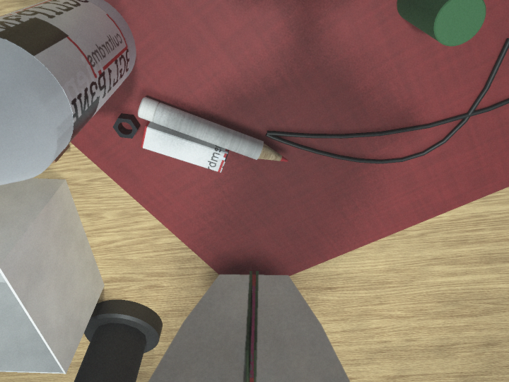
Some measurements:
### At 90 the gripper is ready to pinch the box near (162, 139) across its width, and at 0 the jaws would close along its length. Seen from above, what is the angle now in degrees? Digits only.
21

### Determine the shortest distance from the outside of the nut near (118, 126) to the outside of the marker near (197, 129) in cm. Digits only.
0.8

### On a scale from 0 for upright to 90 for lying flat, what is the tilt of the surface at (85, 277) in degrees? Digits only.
0

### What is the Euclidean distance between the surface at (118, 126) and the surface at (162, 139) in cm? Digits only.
3.4

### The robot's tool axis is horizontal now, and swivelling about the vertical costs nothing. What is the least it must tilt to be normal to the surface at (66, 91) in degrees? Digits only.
1

